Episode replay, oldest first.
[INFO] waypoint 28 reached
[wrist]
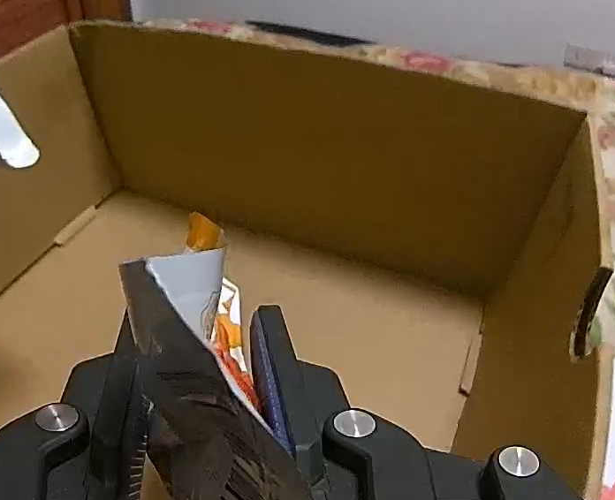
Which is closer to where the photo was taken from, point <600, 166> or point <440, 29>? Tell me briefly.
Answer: Point <600, 166>, I think.
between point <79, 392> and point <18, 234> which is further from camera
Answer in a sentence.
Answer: Point <18, 234> lies farther out.
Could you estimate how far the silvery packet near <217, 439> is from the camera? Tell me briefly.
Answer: 7.9 cm or so.
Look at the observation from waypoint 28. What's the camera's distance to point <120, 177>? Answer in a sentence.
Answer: The depth is 36.3 cm.
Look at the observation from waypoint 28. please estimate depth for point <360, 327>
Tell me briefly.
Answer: Close to 29.0 cm.
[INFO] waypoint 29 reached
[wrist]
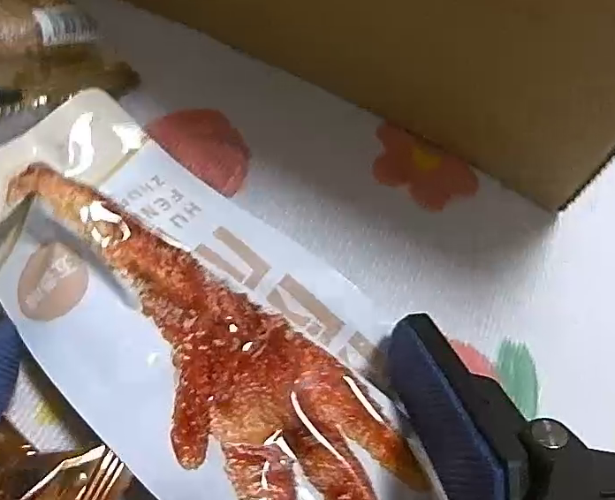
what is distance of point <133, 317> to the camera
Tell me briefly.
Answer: Close to 10.9 cm.
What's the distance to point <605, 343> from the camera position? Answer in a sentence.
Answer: It's 14.7 cm away.
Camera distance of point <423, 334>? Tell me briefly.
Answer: About 11.1 cm from the camera.
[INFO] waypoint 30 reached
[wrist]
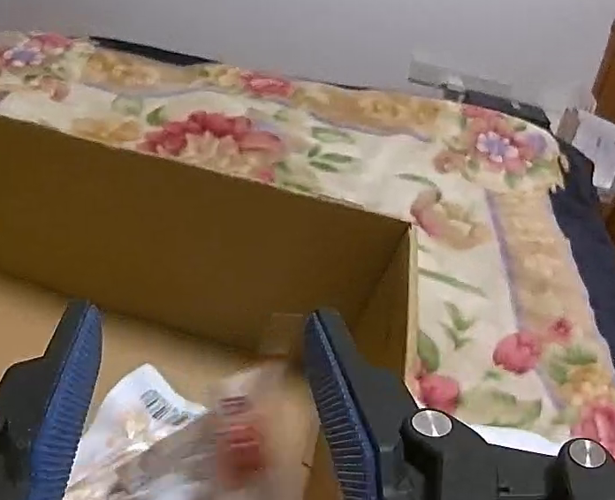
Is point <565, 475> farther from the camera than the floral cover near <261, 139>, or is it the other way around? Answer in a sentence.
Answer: That's the floral cover near <261, 139>.
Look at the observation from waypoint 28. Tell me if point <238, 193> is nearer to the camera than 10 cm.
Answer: No.
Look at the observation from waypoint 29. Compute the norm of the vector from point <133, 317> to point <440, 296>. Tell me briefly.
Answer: Close to 8.0 cm.
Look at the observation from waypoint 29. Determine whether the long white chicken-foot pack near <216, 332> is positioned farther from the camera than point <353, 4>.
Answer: No.
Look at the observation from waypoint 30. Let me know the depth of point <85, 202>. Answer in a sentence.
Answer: Point <85, 202> sits about 28.3 cm away.
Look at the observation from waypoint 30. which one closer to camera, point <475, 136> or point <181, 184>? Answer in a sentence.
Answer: Point <181, 184> is nearer the lens.
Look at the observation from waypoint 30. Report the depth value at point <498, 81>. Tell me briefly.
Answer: Somewhere near 196.9 cm.
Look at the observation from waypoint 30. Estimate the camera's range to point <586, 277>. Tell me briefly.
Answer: Around 91.0 cm.
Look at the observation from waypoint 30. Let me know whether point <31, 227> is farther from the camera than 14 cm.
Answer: Yes.
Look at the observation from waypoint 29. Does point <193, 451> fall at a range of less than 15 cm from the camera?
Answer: Yes.
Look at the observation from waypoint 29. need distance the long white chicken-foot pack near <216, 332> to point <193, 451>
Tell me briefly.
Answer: ~2.5 cm
